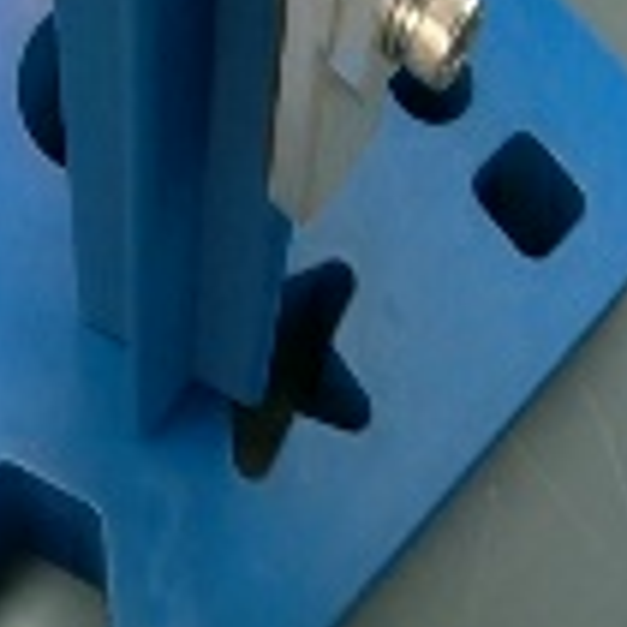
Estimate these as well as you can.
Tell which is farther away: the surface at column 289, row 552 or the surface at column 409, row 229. The surface at column 409, row 229.
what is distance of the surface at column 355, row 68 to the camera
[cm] 11.1 centimeters.
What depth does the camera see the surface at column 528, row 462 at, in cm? 26.3 centimeters.
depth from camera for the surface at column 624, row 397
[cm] 27.6 centimeters.
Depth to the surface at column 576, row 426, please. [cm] 27.0 centimeters.
